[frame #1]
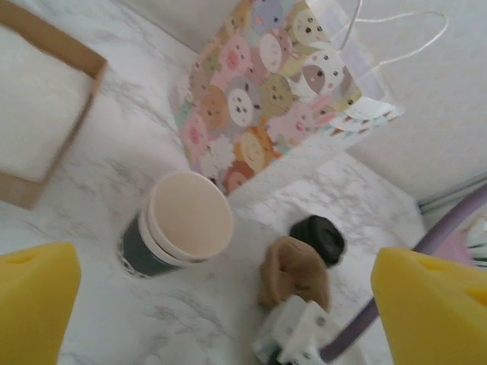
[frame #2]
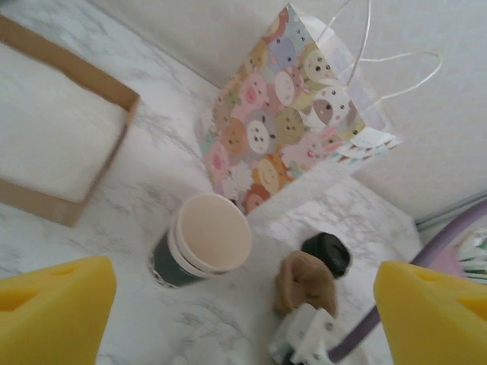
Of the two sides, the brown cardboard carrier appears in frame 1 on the left.
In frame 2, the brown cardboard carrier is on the left.
